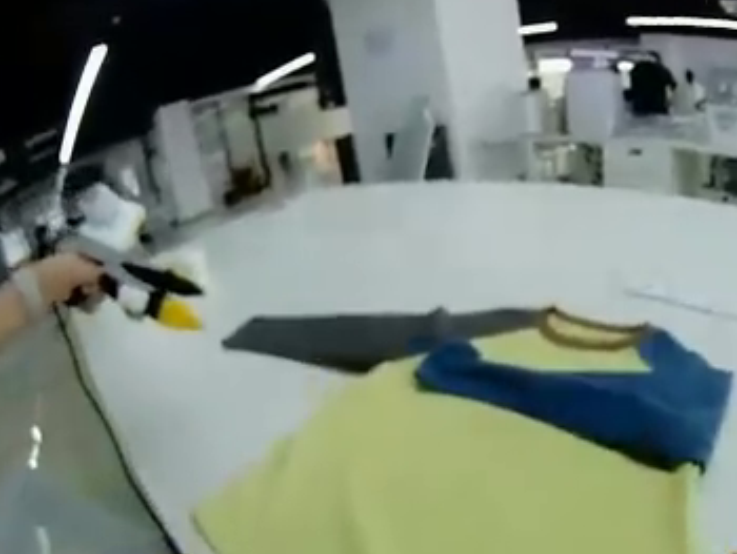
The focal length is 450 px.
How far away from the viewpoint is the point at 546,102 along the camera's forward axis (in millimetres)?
2520

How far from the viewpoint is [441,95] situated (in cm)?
282.1

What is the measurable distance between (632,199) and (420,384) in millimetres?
830

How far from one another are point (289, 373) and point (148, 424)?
0.669 feet

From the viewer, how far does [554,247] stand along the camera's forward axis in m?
0.723

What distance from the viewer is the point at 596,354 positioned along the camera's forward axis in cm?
41.0

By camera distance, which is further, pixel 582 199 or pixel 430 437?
pixel 582 199

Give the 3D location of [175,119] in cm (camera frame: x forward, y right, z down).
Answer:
(580.7, -284.2, -236.6)

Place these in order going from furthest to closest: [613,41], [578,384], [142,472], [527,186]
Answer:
[613,41], [527,186], [142,472], [578,384]

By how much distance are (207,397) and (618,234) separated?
0.729 m

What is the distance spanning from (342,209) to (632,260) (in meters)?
0.963

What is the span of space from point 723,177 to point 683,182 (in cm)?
79.0

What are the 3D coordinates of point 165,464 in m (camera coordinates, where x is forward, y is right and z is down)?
(0.423, -0.231, 0.186)

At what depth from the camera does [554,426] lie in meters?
0.336

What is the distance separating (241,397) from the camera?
512 mm

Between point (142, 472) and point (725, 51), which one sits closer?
point (142, 472)

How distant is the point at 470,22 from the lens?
9.126 feet

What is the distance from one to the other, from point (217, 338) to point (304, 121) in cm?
627.1

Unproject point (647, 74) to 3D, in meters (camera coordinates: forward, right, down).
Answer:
(3.458, 2.518, -2.158)

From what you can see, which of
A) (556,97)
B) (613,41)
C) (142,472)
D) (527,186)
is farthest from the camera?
(613,41)

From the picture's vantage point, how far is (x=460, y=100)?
2824mm

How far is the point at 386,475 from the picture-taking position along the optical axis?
1.099ft

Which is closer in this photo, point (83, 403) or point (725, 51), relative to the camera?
point (83, 403)
